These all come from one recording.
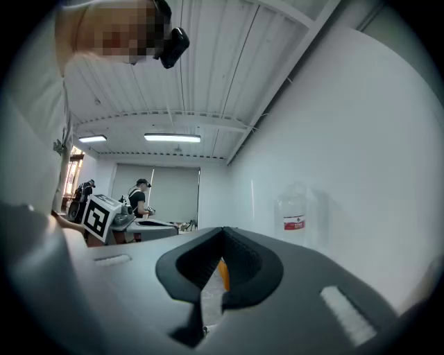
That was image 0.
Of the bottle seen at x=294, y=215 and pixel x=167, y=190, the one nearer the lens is the bottle seen at x=294, y=215.
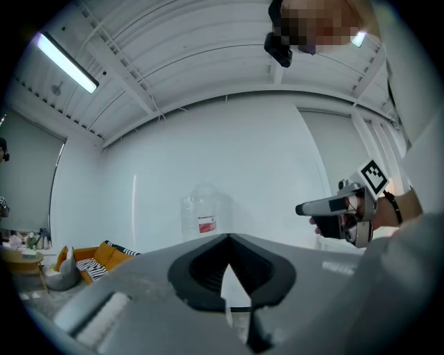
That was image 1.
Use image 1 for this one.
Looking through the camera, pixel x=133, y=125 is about 1.48 m away.
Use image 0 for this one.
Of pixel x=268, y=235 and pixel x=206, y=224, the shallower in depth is pixel x=268, y=235.
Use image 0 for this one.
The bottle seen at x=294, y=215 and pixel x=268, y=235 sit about 0.96 m from each other.
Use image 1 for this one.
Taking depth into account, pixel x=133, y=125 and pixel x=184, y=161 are 1.47 m apart.
